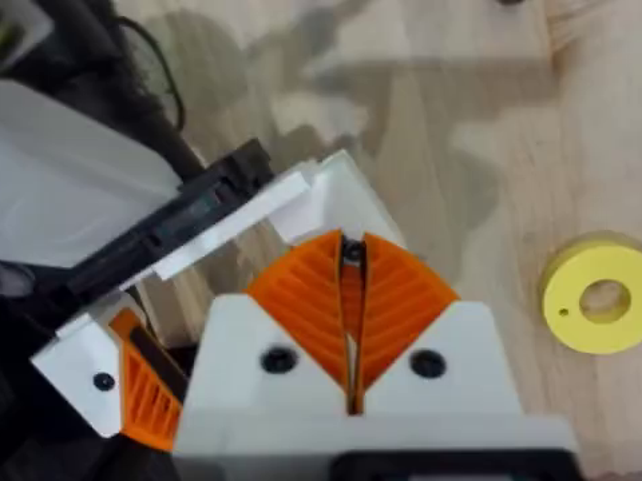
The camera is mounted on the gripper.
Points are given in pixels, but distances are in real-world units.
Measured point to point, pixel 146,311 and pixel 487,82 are 331 mm apart.
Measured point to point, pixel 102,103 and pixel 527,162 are 285 mm apart.
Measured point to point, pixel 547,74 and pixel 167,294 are 340 mm apart.
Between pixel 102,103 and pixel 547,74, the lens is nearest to pixel 102,103.
